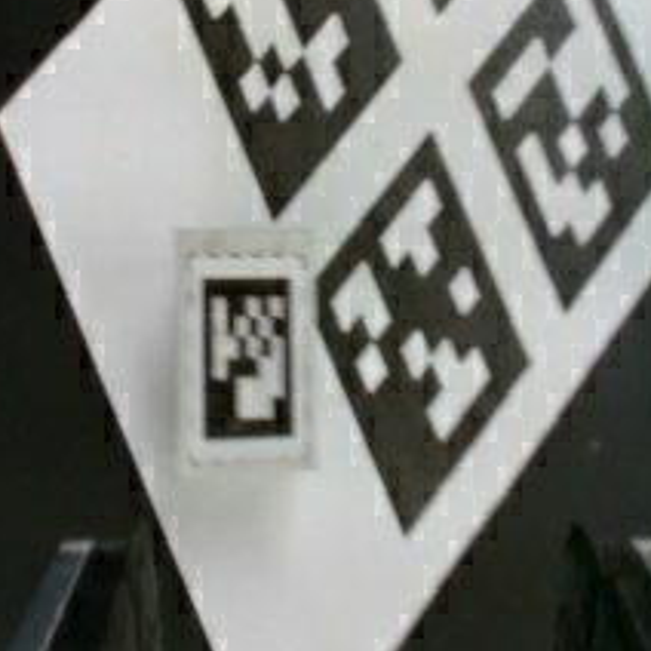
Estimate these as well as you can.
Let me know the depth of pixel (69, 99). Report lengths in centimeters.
13.7 cm.
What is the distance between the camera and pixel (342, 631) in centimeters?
13.6 cm.
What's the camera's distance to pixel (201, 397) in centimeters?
10.7 cm.
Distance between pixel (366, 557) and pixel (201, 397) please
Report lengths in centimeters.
5.7 cm.
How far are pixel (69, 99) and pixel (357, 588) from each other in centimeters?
11.2 cm.
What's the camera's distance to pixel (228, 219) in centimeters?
13.9 cm.
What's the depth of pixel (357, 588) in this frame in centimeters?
13.6 cm.
